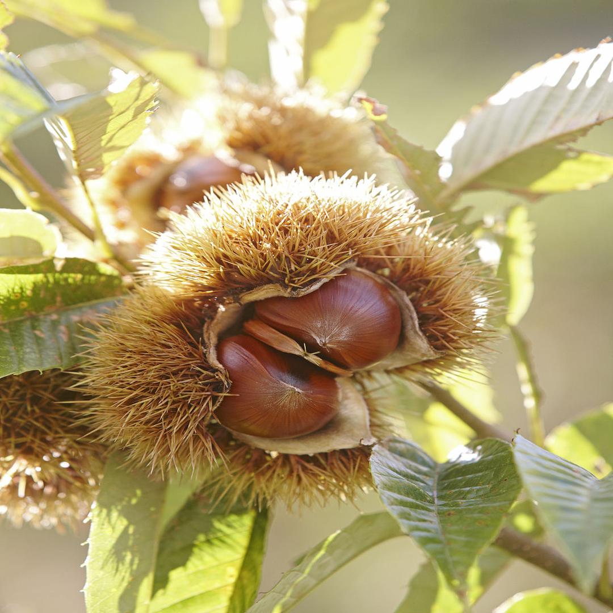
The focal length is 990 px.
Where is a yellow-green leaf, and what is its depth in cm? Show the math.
Location: (517, 265)
Edge pixels: (515, 324), (519, 205)
Size in the image = √((519 - 515)² + (324 - 205)²) = 119 px
Real size ≈ 3.0 cm
Distance = focal length × real size / size in the image = 990 × 3.0 / 119 = 25.0 cm
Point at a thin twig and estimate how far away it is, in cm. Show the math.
Location: (528, 385)
Edge pixels: (513, 326), (541, 445)
Size in the image = √((541 - 513)² + (445 - 326)²) = 122 px
Real size ≈ 3.1 cm
Distance = focal length × real size / size in the image = 990 × 3.1 / 122 = 25.2 cm
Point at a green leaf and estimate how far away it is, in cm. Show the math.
Location: (447, 498)
Edge pixels: (373, 452), (498, 530)
Size in the image = √((498 - 373)² + (530 - 452)²) = 147 px
Real size ≈ 2.6 cm
Distance = focal length × real size / size in the image = 990 × 2.6 / 147 = 17.5 cm
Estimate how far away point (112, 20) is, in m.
0.275
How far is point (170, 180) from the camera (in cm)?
26.2
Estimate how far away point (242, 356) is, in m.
0.196
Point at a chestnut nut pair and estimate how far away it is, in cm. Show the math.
Location: (296, 380)
Edge pixels: (221, 422), (386, 288)
Size in the image = √((386 - 221)² + (422 - 288)²) = 213 px
Real size ≈ 4.2 cm
Distance = focal length × real size / size in the image = 990 × 4.2 / 213 = 19.5 cm
